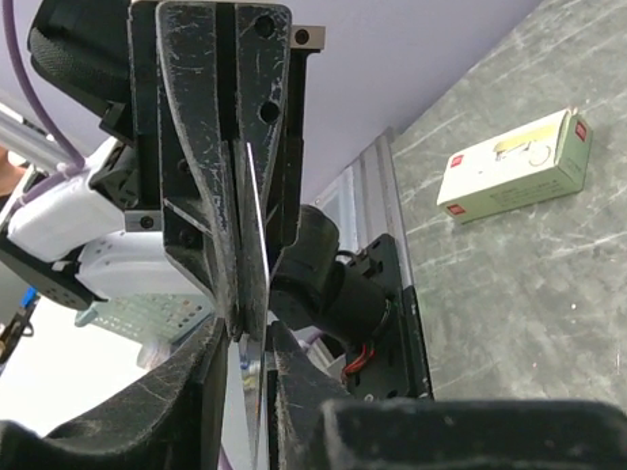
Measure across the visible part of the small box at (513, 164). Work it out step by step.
Actual size ~ 6.2 cm
Edges: (502, 134), (528, 204)
Apparent size = sqrt((528 - 502)**2 + (204 - 134)**2) = 75 px
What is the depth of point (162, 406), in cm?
8.3
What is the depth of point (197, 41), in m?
0.20
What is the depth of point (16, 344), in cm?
266.0
